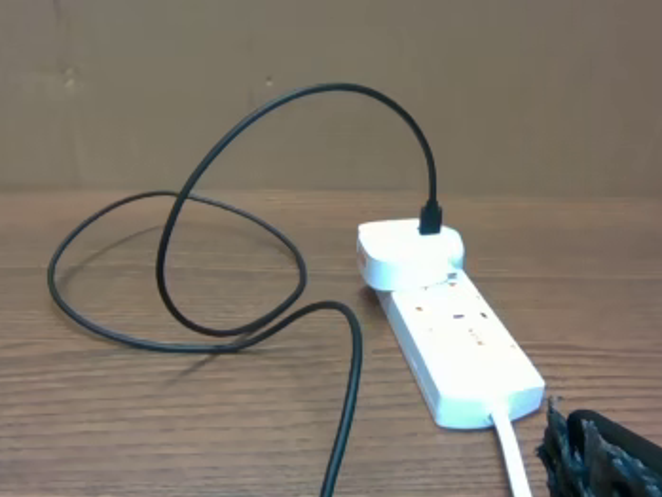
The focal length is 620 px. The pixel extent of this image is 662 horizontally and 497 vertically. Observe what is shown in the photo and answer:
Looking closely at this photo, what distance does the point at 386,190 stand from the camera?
63.9 centimetres

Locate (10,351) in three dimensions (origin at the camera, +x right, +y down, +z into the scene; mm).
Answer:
(-206, 67, 378)

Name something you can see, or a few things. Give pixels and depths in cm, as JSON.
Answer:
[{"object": "white adapter", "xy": [410, 249], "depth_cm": 42.4}, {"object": "socket", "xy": [465, 340], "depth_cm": 38.8}]

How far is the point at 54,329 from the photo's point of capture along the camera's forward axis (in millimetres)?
403

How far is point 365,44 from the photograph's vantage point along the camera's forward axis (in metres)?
0.568

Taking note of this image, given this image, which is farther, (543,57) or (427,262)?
(543,57)

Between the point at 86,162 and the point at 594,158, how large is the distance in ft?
1.678

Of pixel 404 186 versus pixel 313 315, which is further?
pixel 404 186

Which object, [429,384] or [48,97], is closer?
[429,384]

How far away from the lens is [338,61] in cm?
57.3

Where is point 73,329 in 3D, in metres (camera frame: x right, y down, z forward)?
(-0.175, 0.055, 0.405)

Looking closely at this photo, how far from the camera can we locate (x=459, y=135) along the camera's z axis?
619 millimetres

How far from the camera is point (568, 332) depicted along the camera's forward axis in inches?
17.41

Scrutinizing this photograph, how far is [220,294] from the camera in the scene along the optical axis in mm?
455

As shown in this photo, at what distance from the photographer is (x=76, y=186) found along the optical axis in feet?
1.998

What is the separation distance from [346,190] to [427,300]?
238mm

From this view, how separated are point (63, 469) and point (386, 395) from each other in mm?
183

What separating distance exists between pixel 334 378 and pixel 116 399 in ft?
0.428
